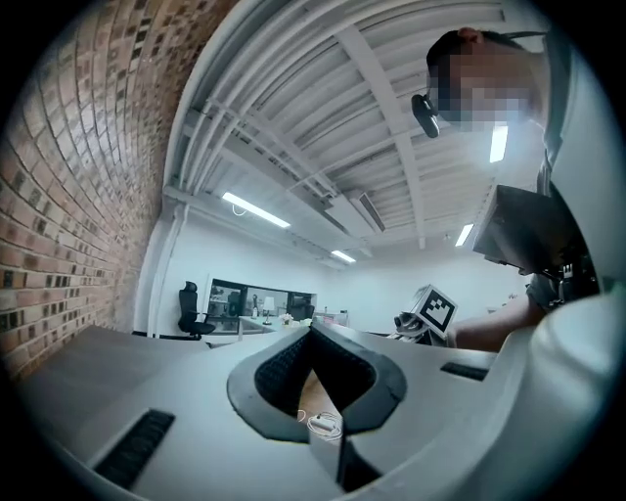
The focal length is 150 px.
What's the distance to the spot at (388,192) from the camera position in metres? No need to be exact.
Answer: 2.4 meters
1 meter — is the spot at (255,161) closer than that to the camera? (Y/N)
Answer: N
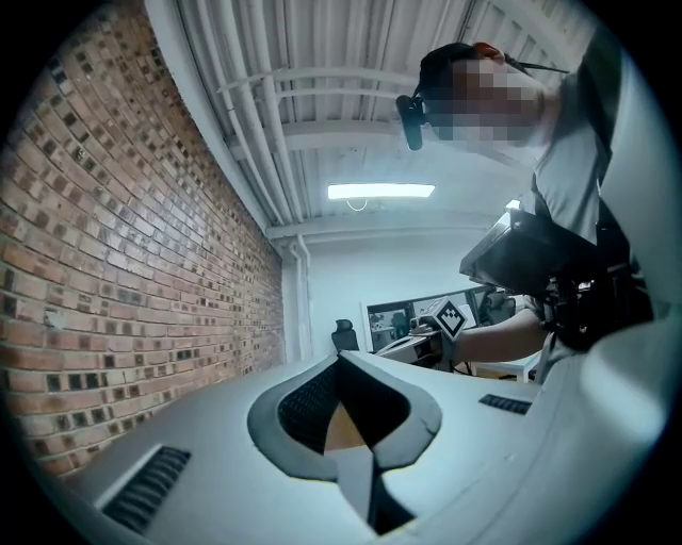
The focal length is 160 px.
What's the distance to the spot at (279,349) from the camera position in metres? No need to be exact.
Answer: 2.1 meters
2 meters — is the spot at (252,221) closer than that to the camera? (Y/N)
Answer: Y
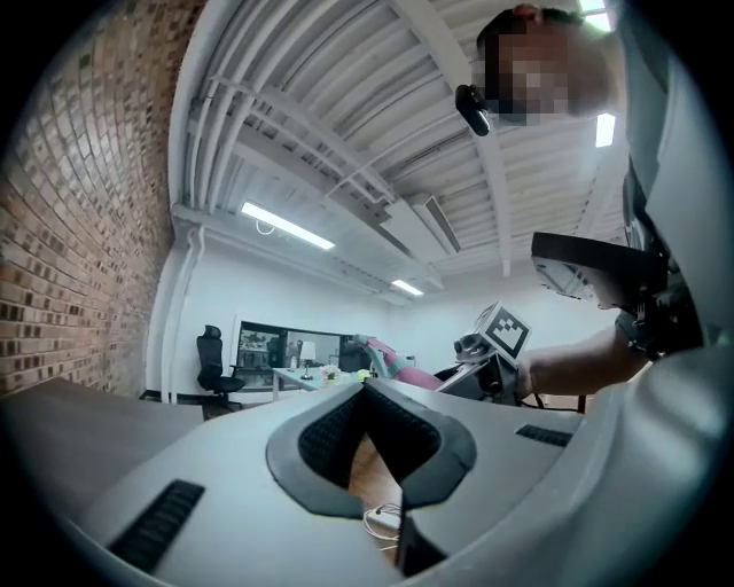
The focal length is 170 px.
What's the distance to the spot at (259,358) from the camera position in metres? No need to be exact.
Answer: 2.6 meters
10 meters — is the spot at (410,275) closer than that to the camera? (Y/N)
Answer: Y
